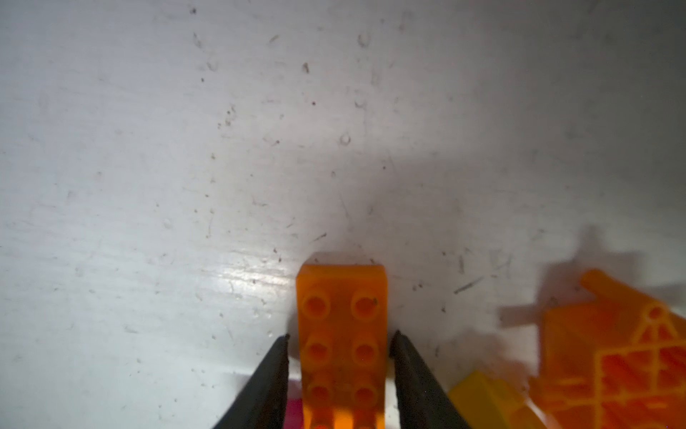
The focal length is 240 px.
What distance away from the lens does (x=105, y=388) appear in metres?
0.109

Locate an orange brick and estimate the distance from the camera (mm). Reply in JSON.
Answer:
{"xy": [342, 309], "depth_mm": 82}

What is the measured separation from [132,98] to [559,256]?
15.8 cm

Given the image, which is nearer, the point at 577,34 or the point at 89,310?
the point at 577,34

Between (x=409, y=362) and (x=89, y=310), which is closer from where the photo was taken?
(x=409, y=362)

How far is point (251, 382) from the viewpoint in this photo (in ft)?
0.227

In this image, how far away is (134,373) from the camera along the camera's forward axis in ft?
0.349

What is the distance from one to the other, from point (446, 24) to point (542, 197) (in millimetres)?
62

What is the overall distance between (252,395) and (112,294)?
7.8cm

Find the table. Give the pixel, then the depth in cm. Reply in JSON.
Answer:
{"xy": [186, 148], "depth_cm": 8.5}

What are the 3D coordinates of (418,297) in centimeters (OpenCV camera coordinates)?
(2.9, 3.1, 9.2)

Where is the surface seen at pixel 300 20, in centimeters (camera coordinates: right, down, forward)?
(-1.3, -5.5, 7.5)

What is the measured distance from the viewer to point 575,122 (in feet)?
0.253

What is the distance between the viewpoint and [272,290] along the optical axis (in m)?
0.095

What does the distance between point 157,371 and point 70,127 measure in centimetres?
9.7

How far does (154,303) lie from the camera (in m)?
0.099

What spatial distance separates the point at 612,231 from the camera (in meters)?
0.083

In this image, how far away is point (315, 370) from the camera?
8.6cm

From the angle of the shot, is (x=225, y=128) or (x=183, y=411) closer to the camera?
(x=225, y=128)
